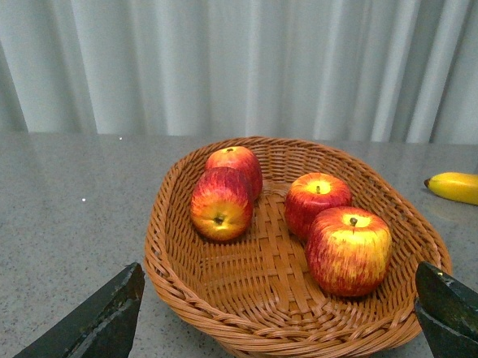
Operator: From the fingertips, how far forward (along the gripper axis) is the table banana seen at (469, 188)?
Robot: Around 30.8 cm.
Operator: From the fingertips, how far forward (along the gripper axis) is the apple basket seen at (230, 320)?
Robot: Around 5.0 cm.
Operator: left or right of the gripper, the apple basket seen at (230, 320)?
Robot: Left.
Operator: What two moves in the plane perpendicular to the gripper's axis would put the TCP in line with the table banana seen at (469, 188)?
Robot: Right 29.6 cm, down 13.6 cm.
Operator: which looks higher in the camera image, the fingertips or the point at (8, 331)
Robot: The fingertips.
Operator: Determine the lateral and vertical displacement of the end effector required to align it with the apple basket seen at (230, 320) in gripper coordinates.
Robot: Left 1.7 cm, down 8.4 cm.
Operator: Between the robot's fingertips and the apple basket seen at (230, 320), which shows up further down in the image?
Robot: The apple basket seen at (230, 320).
